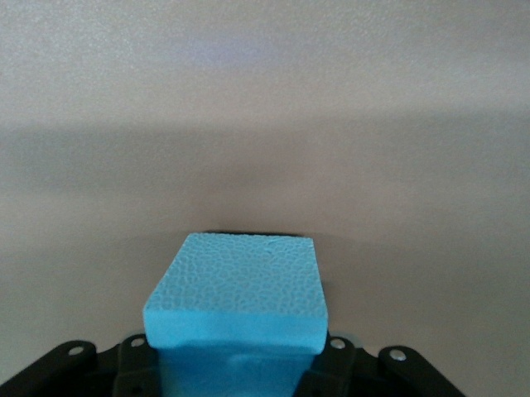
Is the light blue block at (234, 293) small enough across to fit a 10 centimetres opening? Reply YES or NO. YES
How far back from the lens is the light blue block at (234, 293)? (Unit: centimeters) 11 centimetres
